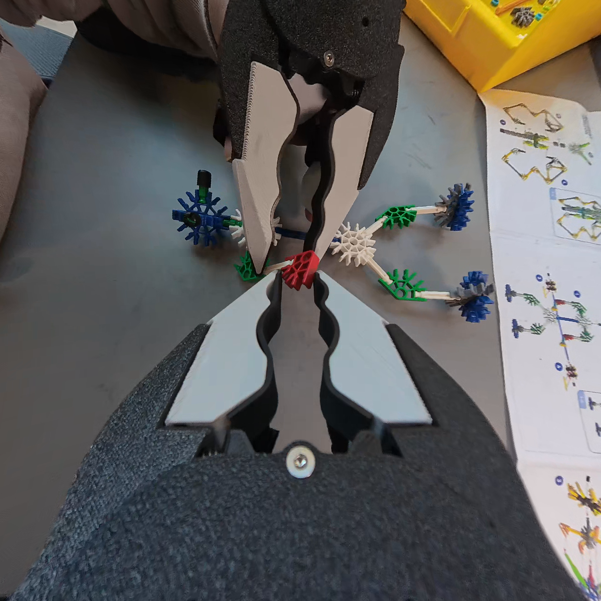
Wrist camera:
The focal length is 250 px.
1. At what distance from the camera does the spot at (249, 105) appear?
A. 3.3 inches
B. 4.7 inches
B. 4.7 inches
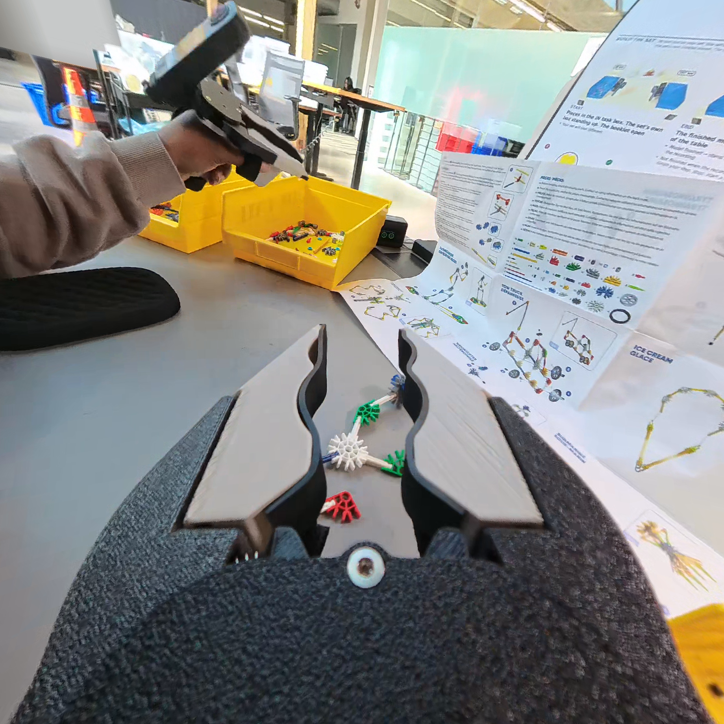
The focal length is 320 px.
2. At what distance from the camera does the spot at (503, 9) appear?
A. 86.5 inches
B. 140.6 inches
B. 140.6 inches
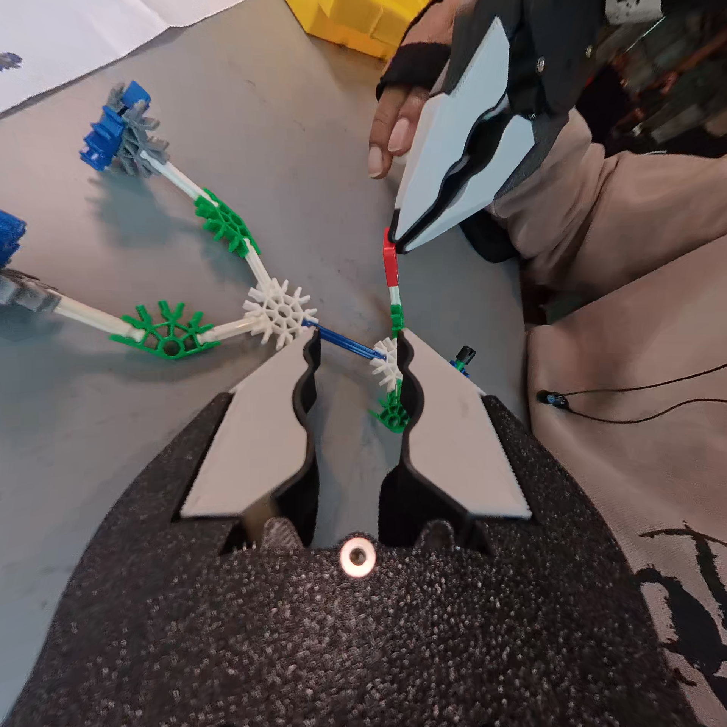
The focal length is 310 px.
3. At what distance from the camera does the spot at (679, 411) appear?
A. 15.7 inches
B. 8.9 inches
C. 48.4 inches
D. 27.5 inches
B. 8.9 inches
